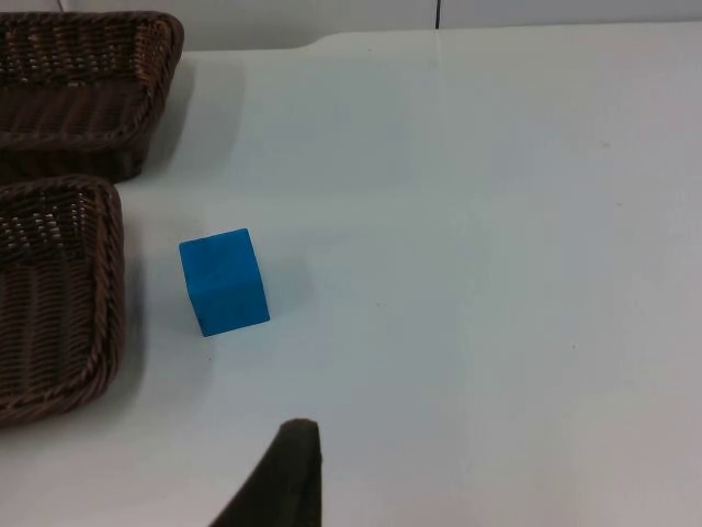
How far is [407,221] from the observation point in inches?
21.32

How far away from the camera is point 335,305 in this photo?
48.7cm

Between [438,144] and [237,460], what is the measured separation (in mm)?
335

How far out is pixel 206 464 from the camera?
411 mm

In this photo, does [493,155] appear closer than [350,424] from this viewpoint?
No

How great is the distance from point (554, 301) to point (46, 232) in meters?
0.38

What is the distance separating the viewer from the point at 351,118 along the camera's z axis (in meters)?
0.63

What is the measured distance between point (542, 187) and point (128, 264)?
341 millimetres

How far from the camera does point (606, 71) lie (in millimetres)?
664

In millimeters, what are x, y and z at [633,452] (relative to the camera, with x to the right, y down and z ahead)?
(171, 103, 407)

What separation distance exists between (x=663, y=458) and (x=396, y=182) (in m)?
0.29

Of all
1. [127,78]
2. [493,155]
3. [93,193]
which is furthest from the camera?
[127,78]

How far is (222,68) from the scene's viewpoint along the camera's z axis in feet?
2.27

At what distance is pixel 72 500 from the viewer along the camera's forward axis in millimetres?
401

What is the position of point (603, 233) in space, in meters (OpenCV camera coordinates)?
(0.198, -0.038, 0.525)

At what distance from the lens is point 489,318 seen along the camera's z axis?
475 millimetres

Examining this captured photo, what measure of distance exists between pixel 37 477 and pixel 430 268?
299 millimetres

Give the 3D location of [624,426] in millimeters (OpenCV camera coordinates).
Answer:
(171, 90, 418)

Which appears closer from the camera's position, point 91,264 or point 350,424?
point 350,424

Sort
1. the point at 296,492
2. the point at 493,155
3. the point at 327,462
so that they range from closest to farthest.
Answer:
the point at 296,492 → the point at 327,462 → the point at 493,155

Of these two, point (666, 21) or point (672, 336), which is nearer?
point (672, 336)

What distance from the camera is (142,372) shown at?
456 mm

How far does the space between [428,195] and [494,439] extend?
0.22 metres
